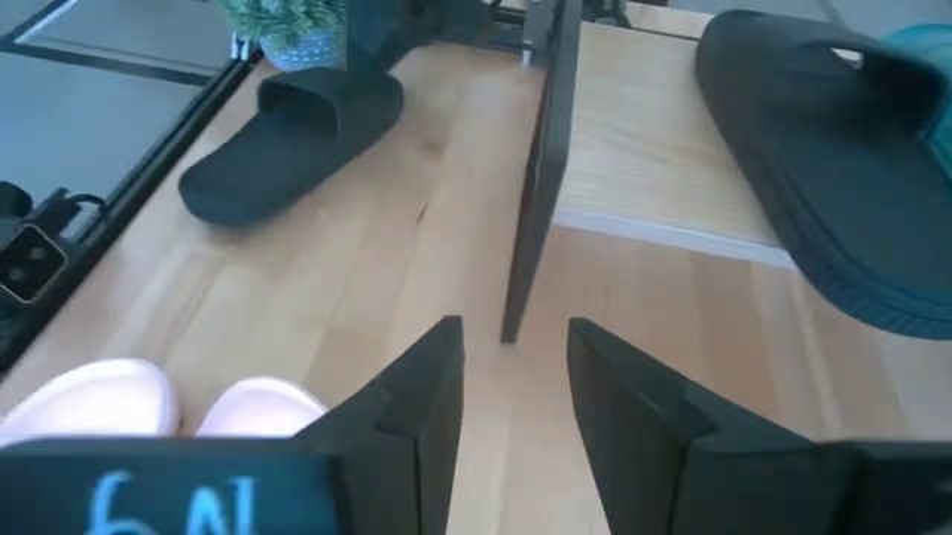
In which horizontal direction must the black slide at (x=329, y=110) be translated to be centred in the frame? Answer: Right
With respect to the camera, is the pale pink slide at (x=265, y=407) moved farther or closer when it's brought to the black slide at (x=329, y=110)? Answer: Farther
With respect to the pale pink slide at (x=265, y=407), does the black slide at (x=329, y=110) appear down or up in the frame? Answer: Up
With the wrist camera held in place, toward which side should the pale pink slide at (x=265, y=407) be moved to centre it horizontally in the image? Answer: Right
